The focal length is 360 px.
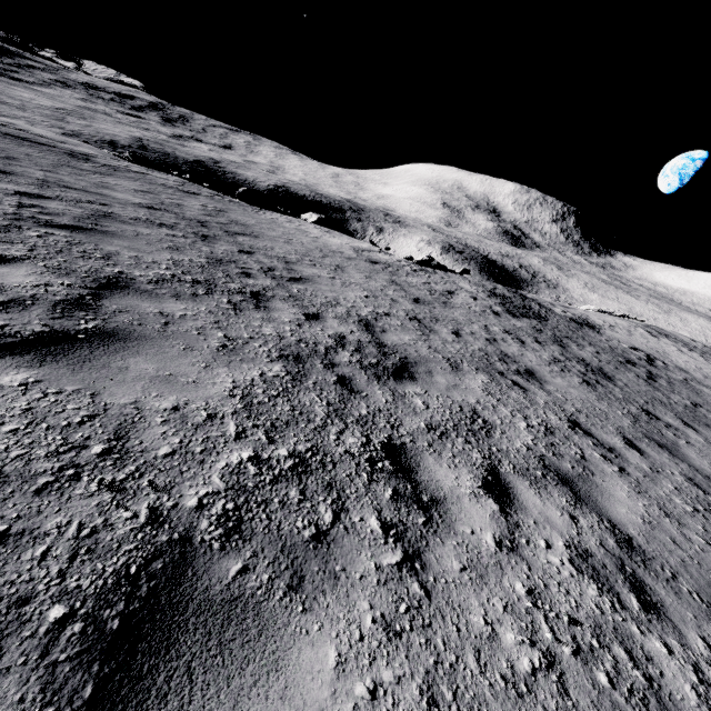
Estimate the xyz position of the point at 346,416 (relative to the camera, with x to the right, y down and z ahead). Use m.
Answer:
(-0.10, 0.62, 3.66)

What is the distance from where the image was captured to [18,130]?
14.8 meters

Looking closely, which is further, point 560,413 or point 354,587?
point 560,413

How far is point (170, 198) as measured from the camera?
12.5 metres

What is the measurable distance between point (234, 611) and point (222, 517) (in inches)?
21.0

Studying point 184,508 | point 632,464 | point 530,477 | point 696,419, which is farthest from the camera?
point 696,419

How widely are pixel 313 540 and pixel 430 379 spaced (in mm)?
3739

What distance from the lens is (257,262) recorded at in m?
8.60

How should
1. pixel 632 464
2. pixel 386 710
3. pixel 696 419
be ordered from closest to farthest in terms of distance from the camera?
pixel 386 710 < pixel 632 464 < pixel 696 419

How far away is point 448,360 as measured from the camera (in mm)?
6734

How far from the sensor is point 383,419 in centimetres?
388

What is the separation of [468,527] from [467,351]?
5411 mm

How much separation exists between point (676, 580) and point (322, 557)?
3.18 m

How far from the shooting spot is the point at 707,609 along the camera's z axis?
9.37 feet

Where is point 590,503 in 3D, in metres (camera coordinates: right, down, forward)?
(2.46, 1.55, 3.72)

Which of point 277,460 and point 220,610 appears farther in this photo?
point 277,460

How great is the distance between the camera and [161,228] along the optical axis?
26.8 ft

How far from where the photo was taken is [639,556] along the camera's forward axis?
10.4ft

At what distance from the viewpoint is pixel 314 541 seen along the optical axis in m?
2.17

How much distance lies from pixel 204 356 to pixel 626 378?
12.0 meters

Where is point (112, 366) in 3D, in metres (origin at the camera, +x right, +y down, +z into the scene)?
(-2.02, 0.09, 2.95)

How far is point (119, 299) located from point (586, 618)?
16.9 feet
